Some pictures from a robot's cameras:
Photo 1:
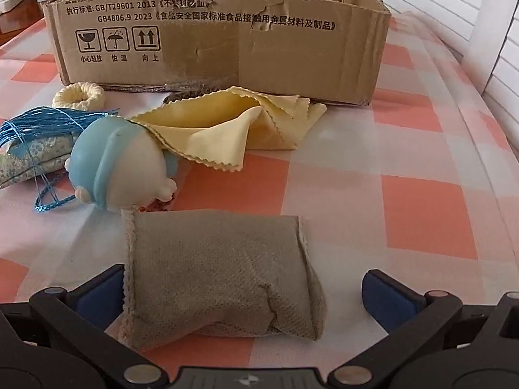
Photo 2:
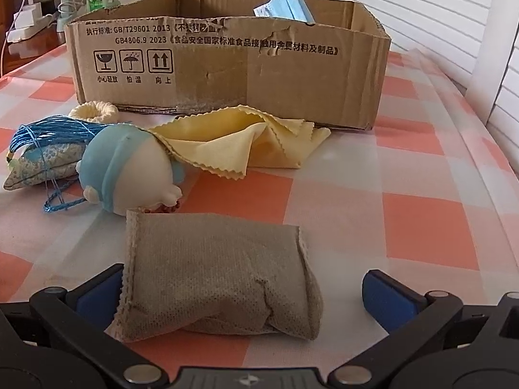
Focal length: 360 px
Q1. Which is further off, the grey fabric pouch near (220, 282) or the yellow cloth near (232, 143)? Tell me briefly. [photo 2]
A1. The yellow cloth is the farther one.

